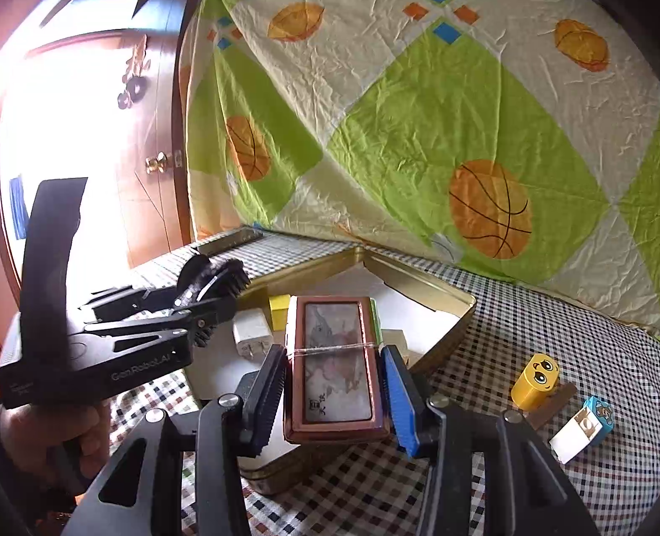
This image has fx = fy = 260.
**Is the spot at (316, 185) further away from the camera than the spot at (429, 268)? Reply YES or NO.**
YES

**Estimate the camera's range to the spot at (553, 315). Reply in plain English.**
It's about 0.298 m away.

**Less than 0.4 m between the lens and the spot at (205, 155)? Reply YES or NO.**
NO

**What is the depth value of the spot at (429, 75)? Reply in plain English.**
It's 0.306 m away.

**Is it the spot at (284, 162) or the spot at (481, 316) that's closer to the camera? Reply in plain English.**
The spot at (481, 316) is the nearer one.

